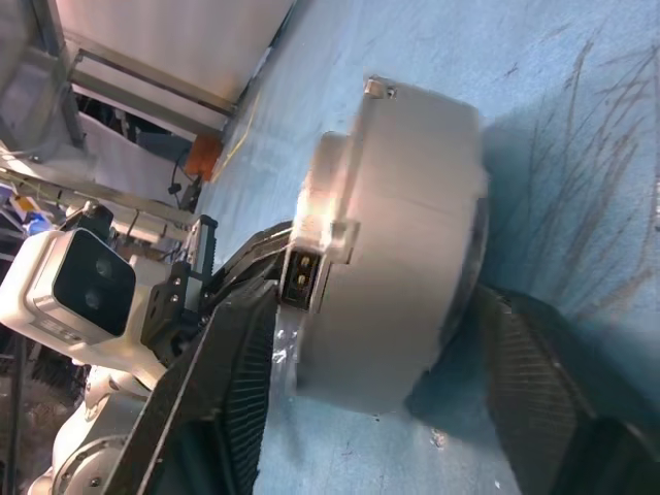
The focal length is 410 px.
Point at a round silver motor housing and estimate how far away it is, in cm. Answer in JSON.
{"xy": [386, 252], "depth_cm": 8.6}
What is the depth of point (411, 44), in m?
0.217
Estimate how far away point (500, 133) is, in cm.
13.4
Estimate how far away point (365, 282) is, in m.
0.087
